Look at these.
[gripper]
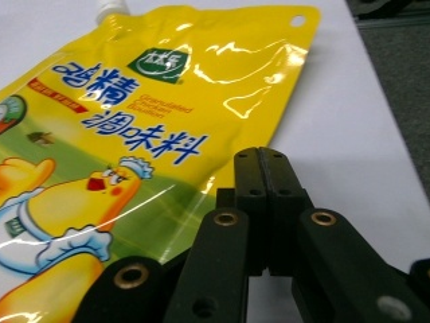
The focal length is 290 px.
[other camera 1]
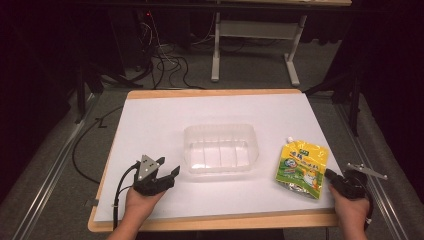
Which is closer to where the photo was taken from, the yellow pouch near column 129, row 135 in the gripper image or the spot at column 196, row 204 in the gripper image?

The spot at column 196, row 204 in the gripper image, it seems.

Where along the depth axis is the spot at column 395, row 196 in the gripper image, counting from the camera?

Close to 5 inches.

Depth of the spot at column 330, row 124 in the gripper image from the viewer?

6 inches or so.

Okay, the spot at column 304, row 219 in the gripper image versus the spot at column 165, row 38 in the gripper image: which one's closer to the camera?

That's the spot at column 304, row 219 in the gripper image.

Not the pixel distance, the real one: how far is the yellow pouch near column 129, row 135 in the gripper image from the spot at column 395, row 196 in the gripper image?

approx 5 inches

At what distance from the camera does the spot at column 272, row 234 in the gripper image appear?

I'd say 3 inches.

